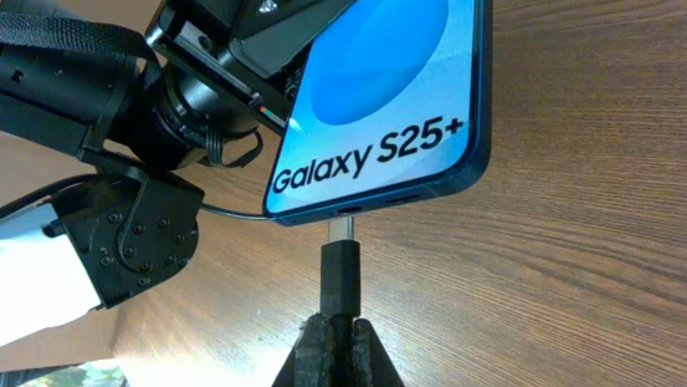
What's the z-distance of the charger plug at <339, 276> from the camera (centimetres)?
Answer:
10.1 cm.
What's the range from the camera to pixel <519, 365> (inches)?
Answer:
10.3 in.
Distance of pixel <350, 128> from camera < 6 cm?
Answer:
No.
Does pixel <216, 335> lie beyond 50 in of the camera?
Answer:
No.
